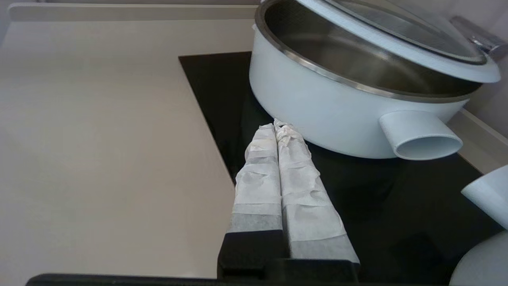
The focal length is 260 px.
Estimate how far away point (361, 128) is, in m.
0.302
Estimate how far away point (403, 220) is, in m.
0.290
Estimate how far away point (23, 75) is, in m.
0.372
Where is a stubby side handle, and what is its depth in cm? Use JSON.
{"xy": [420, 136], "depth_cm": 25.3}
